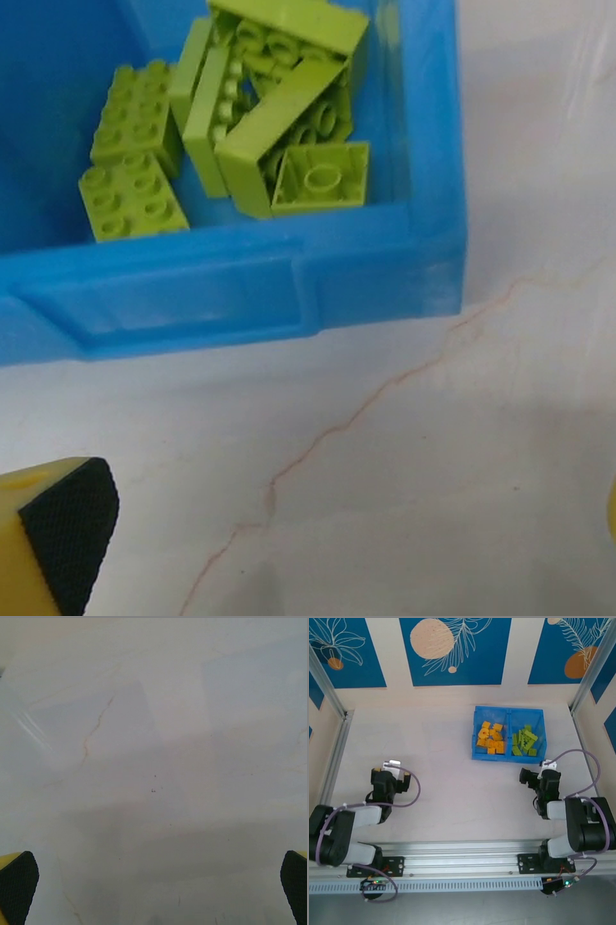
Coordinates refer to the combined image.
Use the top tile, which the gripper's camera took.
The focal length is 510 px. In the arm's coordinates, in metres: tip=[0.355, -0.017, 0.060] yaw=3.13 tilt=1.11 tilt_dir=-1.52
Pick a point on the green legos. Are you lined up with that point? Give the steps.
Green legos: at (263, 115)
Going straight down, the gripper lands at: (377, 541)
Offset right in the image ≈ -0.038 m
Offset up in the image ≈ 0.142 m
Image right, in the arm's axes = (cos(yaw), sin(yaw)) = (cos(3.13), sin(3.13)) = (-1.000, 0.012)
Image up, in the arm's axes = (-sin(yaw), cos(yaw)) = (-0.012, -1.000)
Move = offset right × image right + offset up × image up = -0.038 × (-1.000, 0.012) + 0.142 × (-0.012, -1.000) = (0.036, -0.142) m
Goal = tip + move = (0.355, -0.017) + (0.036, -0.142) = (0.391, -0.159) m
Length of the move = √(0.036² + (-0.142)²) = 0.146 m
Lined up (within 0.02 m)? 0.146 ≥ 0.02, so no
